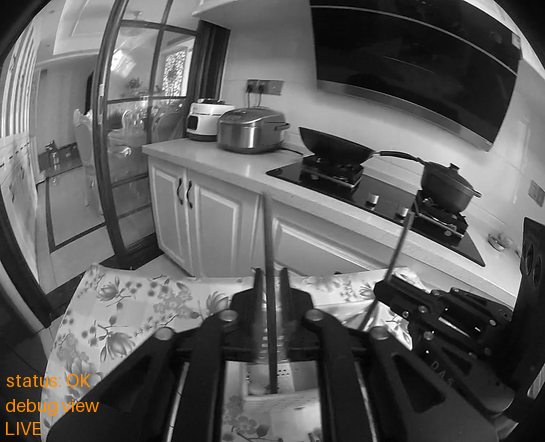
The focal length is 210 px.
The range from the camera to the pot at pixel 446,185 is 502 mm.
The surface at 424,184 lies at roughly 598 mm from the camera.
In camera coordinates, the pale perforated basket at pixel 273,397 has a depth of 108 mm.
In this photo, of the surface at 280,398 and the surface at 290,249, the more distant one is the surface at 290,249.
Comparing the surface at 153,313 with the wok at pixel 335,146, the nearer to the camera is the surface at 153,313.
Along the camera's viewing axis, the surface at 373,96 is 736 mm out.
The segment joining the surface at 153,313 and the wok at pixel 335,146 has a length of 676 mm.
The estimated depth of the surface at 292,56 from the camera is 909 mm.
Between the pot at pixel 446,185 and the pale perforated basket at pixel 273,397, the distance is 734 mm.
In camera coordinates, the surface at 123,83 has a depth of 748 mm.
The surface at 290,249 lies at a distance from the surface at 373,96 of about 766 mm.
